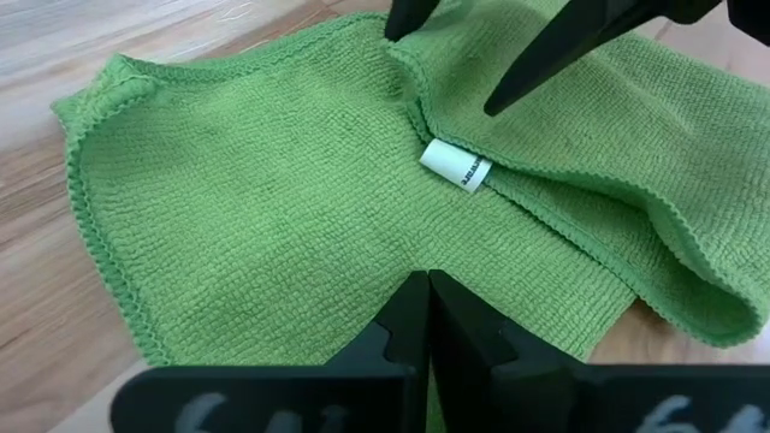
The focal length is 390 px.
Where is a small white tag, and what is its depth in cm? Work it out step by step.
Pixel: (457, 167)
Edges: (424, 149), (484, 179)
Span in pixels = √((484 - 424)² + (179 - 149)²) = 67 px
Physical span ≈ 2.2 cm
Depth = focal length · physical span / span in pixels = 390 · 2.2 / 67 = 12.8 cm
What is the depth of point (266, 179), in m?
0.12
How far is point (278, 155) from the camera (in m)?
0.12
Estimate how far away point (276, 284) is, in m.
0.10
